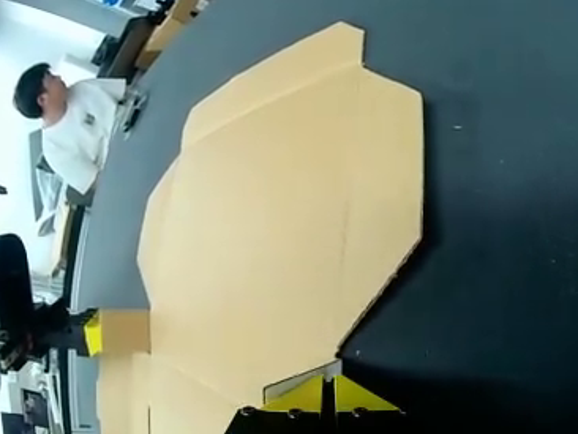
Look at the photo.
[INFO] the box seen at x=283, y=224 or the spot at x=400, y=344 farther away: the box seen at x=283, y=224
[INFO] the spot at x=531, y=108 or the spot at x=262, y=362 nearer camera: the spot at x=531, y=108
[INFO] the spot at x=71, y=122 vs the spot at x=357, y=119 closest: the spot at x=357, y=119
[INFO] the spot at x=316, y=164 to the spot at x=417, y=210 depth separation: 4.6 cm
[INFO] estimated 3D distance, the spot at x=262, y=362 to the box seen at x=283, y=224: 6.7 cm
